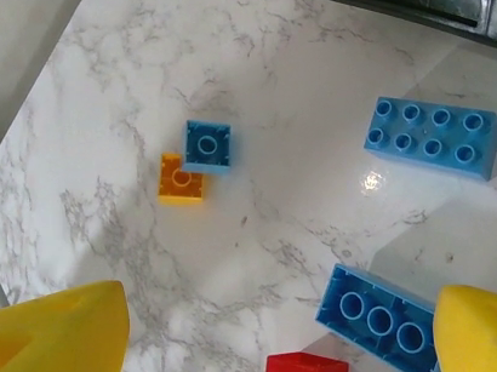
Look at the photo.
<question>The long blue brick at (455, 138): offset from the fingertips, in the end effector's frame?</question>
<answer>Right 0.085 metres, down 0.033 metres, forward 0.143 metres</answer>
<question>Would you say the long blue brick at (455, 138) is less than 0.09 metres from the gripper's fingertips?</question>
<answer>No</answer>
